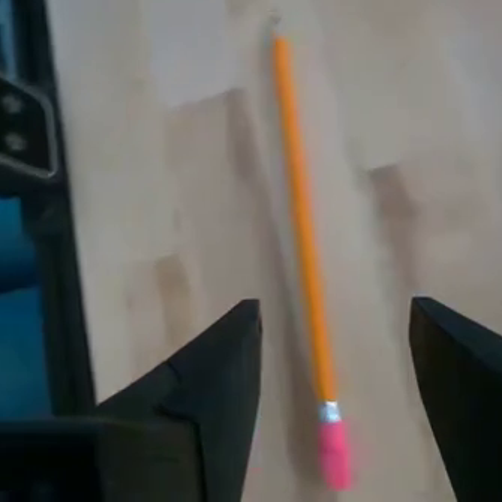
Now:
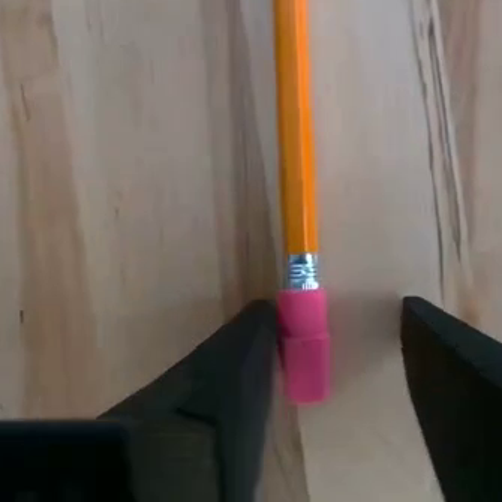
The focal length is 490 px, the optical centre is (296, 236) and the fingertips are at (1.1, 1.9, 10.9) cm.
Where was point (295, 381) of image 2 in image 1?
[333, 480]
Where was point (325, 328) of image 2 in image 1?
[347, 445]
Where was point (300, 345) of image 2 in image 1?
[333, 457]
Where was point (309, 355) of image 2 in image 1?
[339, 464]
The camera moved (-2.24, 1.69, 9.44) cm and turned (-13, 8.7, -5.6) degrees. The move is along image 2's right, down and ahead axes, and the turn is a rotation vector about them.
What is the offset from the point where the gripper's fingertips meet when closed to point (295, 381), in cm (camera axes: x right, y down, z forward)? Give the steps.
Same point in image 1: (333, 480)
Lens distortion: small
Corrected for the turn = (333, 480) rotated by (13, -8.7, 5.6) degrees = (241, 353)
Disparity in x = 241 - 295 = -54 px
Pixels from centre = 241 - 296 = -55 px
Depth = (focal length * move right - pixels from centre * move ahead) / disparity = (490 * (-2.24) - (-55) * 9.44) / (-54) = (-1097.6 - (-519.2)) / (-54) = -578.4 / (-54) = 10.7 cm
Right of the camera = (x - centre x) * depth / focal length = (295 - 296) * 10.7 / 490 = 0.0 cm
Down from the camera = (y - centre y) * depth / focal length = (381 - 236) * 10.7 / 490 = 3.2 cm
From the fingertips = (right, down, depth) - fingertips = (0.0, 3.2, 10.7) - (1.1, 1.9, 10.9) = (-1.1, 1.3, -0.2) cm
If I closed now, would that point be between the fingertips? maybe
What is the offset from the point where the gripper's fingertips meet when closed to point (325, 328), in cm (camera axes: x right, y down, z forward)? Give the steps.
Same point in image 1: (347, 445)
Lens distortion: small
Corrected for the turn = (347, 445) rotated by (13, -8.7, 5.6) degrees = (257, 323)
Disparity in x = 257 - 325 = -68 px
Pixels from centre = 257 - 296 = -39 px
Depth = (focal length * move right - pixels from centre * move ahead) / disparity = (490 * (-2.24) - (-39) * 9.44) / (-68) = (-1097.6 - (-368.16)) / (-68) = -729.44 / (-68) = 10.7 cm
Right of the camera = (x - centre x) * depth / focal length = (325 - 296) * 10.7 / 490 = 0.6 cm
Down from the camera = (y - centre y) * depth / focal length = (328 - 236) * 10.7 / 490 = 2.0 cm
From the fingertips = (right, down, depth) - fingertips = (0.6, 2.0, 10.7) - (1.1, 1.9, 10.9) = (-0.5, 0.1, -0.2) cm
If I closed now, would that point be between the fingertips? yes
